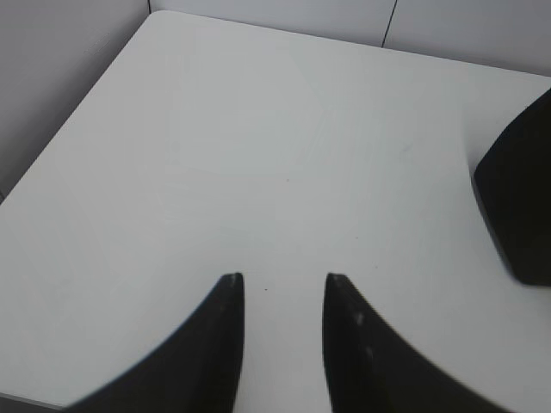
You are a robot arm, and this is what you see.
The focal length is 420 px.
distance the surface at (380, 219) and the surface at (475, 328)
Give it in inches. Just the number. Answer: 4.9
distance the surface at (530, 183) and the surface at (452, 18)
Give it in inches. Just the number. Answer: 13.5
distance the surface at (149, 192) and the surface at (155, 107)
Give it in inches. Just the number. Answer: 5.3
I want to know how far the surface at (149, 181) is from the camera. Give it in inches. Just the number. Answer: 16.5
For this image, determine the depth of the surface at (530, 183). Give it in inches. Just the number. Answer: 15.3
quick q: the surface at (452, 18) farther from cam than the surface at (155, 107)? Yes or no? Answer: Yes
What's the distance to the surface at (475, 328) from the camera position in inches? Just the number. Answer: 13.8
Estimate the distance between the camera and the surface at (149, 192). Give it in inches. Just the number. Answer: 16.2
